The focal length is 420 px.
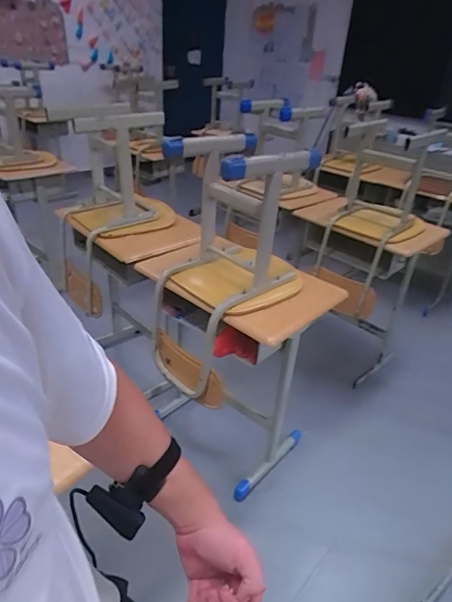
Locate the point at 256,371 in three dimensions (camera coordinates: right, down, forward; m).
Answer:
(0.115, 0.269, 1.610)

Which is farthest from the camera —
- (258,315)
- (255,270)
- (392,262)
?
(392,262)

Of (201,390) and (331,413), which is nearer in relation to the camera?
(201,390)

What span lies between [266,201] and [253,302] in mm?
293

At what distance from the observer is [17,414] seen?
0.779 ft

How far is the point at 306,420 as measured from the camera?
6.232ft

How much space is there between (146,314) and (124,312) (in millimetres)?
140

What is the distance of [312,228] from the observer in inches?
83.68

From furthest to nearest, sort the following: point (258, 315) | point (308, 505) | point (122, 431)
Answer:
point (308, 505) > point (258, 315) > point (122, 431)

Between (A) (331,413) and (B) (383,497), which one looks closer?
(B) (383,497)

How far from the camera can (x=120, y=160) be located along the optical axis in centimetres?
169.8

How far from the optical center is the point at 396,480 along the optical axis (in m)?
1.681

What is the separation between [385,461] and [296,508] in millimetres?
443

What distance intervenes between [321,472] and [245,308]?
0.911 meters

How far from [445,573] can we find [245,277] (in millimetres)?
1166

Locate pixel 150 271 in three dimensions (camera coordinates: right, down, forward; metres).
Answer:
(-0.263, -0.102, 1.465)

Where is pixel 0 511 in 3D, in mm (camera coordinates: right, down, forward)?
(-112, 104, 210)

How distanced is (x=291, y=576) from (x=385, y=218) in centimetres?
154.8

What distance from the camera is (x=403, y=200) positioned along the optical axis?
2640mm

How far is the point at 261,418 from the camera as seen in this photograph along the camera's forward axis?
5.376 ft

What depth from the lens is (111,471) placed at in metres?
0.463

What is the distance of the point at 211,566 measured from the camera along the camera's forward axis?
0.471m

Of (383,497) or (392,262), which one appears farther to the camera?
(392,262)
